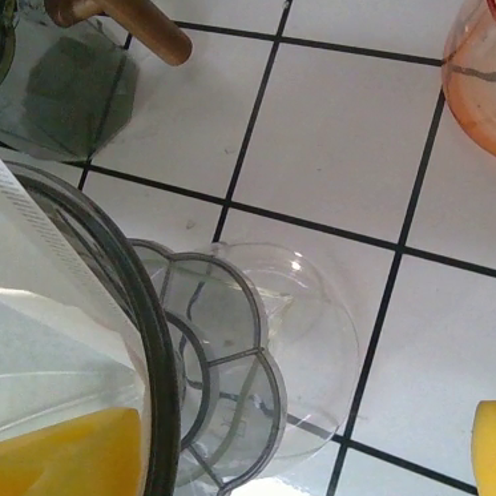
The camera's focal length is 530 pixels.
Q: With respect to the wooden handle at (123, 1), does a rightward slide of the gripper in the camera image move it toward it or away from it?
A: away from it
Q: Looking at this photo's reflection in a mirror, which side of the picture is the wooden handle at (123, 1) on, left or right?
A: right
